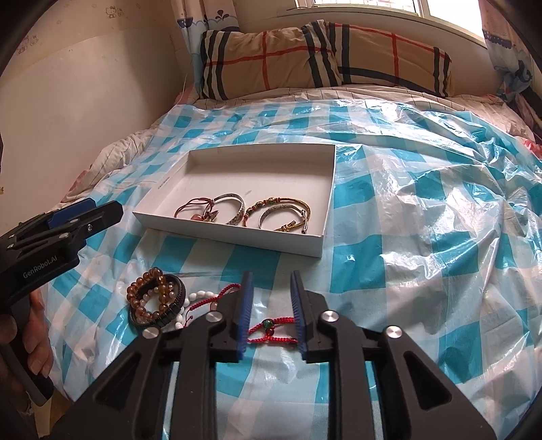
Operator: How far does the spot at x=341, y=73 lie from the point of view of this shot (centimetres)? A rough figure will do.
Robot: The spot at x=341, y=73 sits about 67 cm away.
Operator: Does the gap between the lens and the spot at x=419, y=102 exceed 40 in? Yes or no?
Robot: No
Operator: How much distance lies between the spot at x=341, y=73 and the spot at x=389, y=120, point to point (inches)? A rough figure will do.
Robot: Around 17 in, point to point.
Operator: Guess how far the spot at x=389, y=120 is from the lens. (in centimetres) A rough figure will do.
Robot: Depth: 45 cm.
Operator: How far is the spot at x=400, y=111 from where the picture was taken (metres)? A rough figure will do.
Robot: Roughly 0.46 m from the viewpoint.
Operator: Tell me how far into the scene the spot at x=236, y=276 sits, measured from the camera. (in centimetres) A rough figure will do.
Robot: Around 21 cm.
